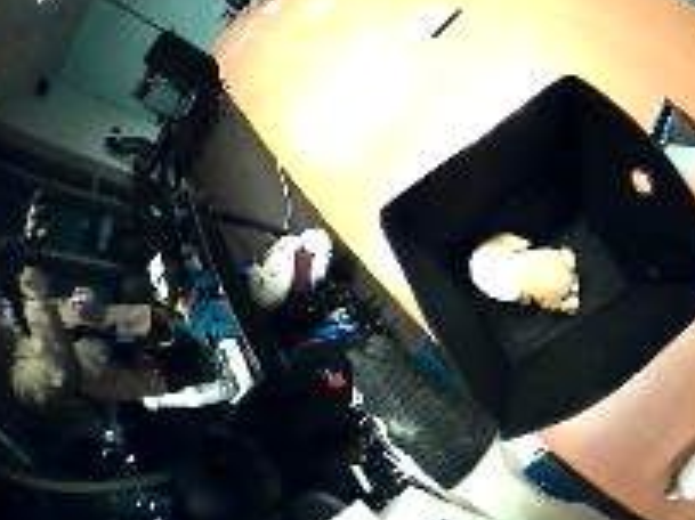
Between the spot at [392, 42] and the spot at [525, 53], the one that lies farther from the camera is the spot at [392, 42].
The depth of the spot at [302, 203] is two hundred five centimetres.
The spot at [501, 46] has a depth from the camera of forty-six centimetres.
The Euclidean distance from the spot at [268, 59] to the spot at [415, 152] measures one hundred nineteen centimetres.
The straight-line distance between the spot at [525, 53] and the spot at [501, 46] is seven centimetres.
